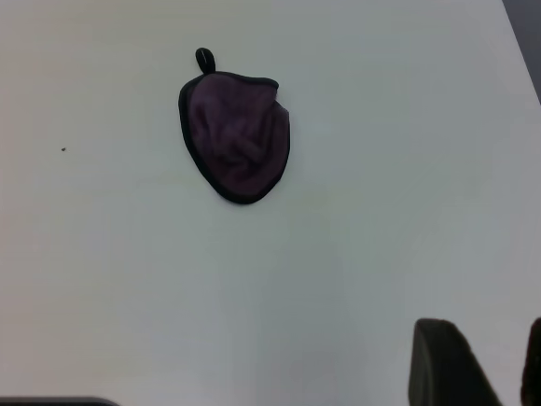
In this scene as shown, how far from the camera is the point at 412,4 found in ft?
2.375

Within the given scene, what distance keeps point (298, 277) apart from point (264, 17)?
1.129ft

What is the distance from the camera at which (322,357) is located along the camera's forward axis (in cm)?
48.7

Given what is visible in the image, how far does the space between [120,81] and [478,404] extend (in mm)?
598

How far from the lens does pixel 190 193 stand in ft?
1.842

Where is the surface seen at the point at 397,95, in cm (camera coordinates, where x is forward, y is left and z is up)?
(64.4, -14.4, 12.1)

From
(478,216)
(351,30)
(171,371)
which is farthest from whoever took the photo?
(351,30)

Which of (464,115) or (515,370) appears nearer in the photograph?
(515,370)

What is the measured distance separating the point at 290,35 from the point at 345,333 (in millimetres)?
367

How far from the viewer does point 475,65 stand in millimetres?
675

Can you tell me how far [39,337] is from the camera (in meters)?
0.484

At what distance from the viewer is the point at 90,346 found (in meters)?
0.481

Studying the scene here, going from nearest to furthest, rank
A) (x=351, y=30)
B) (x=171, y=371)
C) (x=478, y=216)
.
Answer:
(x=171, y=371) < (x=478, y=216) < (x=351, y=30)

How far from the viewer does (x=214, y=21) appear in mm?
686

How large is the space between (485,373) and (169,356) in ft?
0.883

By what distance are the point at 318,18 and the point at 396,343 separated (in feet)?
1.339

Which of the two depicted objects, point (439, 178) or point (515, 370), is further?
point (439, 178)

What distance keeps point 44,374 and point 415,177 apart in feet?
1.290

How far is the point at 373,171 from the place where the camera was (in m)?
0.589

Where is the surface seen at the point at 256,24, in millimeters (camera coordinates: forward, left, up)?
(688, 16, 215)

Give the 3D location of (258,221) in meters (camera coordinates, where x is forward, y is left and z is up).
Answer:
(0.550, 0.011, -0.018)

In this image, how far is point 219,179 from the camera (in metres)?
0.563
